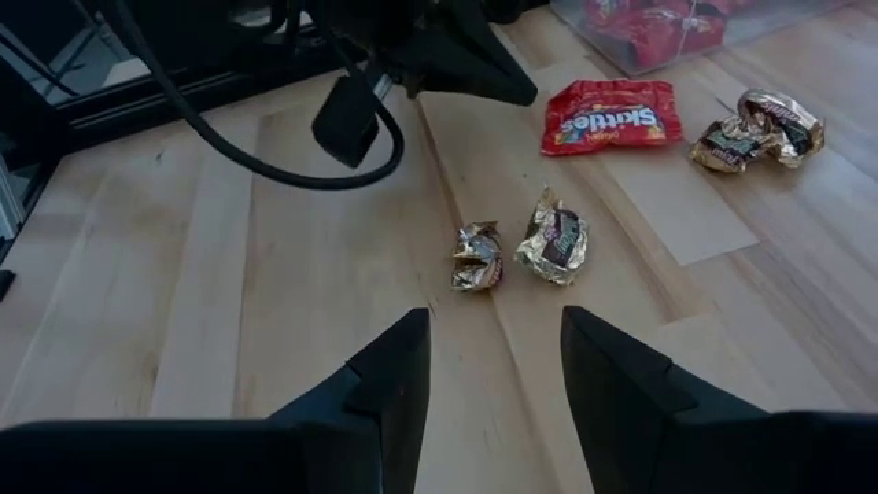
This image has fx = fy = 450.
(1) Suppose a hand passes sideways just in front of the lens, blocking the gold foil candy at <770, 110> later than the red candy packet at <605, 114>. From which side, right or left, did it enter?
Solution: left
(2) In a list sorted by increasing x-coordinate, would an object exactly at the image centre come before or after the red candy packet at <605, 114>?
Solution: before
(3) If a laser pointer's dot moved from the gold foil candy at <770, 110> to the gold-wrapped candy at <550, 251> on a screen displaying this picture, would it travel right or left?
Solution: left
